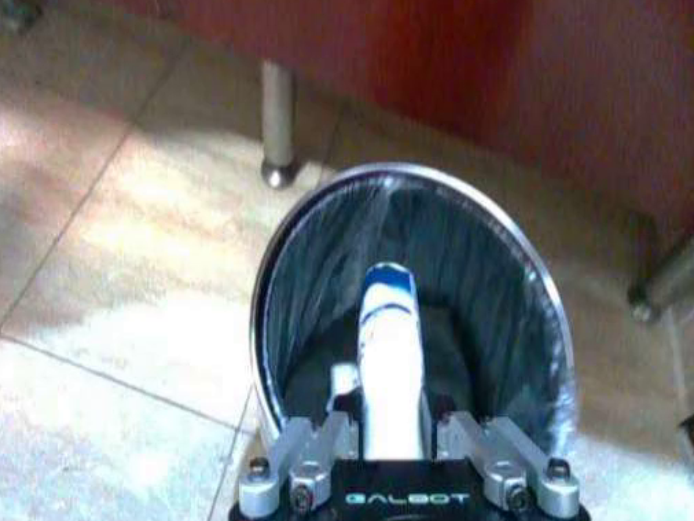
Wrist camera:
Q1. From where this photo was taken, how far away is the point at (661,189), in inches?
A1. That's 19.7 in.

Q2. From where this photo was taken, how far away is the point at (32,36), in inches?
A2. That's 31.6 in.

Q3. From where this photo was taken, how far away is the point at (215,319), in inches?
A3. That's 24.3 in.

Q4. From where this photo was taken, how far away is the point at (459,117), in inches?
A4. That's 20.5 in.

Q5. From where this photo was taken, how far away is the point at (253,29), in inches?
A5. That's 20.9 in.

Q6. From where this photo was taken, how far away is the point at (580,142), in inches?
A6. That's 19.5 in.

